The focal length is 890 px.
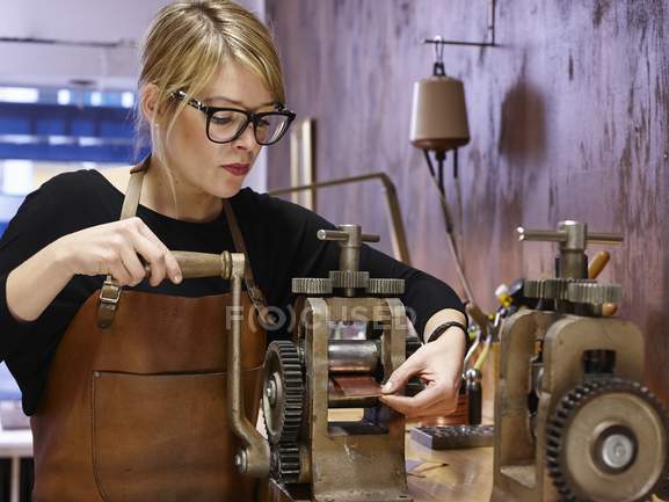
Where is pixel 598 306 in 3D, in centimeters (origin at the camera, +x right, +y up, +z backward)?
(33, -7, -113)

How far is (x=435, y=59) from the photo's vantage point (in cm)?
299

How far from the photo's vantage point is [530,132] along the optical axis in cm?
234

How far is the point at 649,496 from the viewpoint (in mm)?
1072

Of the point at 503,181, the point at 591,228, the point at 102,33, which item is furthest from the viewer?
the point at 102,33

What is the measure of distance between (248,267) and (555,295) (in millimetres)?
731

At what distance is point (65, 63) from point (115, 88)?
0.37m

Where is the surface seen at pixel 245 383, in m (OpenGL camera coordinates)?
(-0.17, -0.25, -1.67)

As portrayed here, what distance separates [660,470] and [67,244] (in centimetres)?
89

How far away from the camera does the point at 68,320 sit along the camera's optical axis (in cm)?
160

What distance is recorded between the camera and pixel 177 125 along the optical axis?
158 cm

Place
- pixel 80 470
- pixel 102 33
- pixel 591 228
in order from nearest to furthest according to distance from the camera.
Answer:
pixel 80 470 < pixel 591 228 < pixel 102 33

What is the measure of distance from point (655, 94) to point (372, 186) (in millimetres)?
2031

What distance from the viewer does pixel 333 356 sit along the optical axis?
1.39 meters

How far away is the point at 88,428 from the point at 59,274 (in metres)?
0.34

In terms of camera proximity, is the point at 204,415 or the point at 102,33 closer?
the point at 204,415

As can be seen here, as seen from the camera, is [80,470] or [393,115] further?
[393,115]

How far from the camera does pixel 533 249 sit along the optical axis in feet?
7.63

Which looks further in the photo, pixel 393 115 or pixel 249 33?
pixel 393 115

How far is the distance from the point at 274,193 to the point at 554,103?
0.94m

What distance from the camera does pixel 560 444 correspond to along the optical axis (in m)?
1.03

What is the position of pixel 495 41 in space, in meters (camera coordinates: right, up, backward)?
(0.46, 0.60, -2.56)

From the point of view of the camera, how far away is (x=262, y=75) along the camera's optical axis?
1.59 meters
